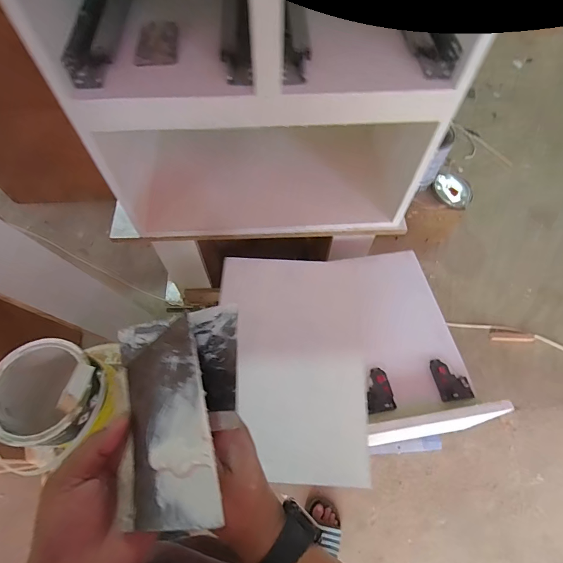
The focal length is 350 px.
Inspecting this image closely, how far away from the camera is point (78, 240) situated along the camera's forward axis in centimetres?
138.8

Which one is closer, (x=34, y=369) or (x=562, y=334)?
(x=34, y=369)

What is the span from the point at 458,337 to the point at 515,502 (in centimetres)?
52.1

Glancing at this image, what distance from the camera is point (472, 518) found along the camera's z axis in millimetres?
1063

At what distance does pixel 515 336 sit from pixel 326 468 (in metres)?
1.129

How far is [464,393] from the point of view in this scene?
731mm

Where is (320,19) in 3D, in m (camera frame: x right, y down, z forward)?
(0.067, -0.450, 0.608)

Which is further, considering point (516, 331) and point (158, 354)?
point (516, 331)

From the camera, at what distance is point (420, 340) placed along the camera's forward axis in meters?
0.787

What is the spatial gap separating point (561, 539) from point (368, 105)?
1368mm

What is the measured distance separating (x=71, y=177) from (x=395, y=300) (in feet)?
4.372

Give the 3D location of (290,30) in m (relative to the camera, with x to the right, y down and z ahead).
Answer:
(0.015, -0.429, 0.606)

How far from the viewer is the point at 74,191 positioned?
4.703ft

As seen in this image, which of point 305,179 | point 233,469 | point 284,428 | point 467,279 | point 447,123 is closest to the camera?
point 233,469

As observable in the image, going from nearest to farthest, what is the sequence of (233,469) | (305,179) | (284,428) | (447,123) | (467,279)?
(233,469), (284,428), (447,123), (305,179), (467,279)

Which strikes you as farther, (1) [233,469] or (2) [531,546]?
(2) [531,546]

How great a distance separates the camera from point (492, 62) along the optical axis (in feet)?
6.598

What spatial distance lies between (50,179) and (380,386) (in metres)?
1.423

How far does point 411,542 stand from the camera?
1017 mm

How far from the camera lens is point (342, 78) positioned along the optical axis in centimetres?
58.0

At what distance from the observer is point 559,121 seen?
1830mm

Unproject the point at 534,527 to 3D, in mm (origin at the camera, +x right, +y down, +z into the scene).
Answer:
(763, 744, 1072)

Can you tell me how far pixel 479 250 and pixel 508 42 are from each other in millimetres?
1507
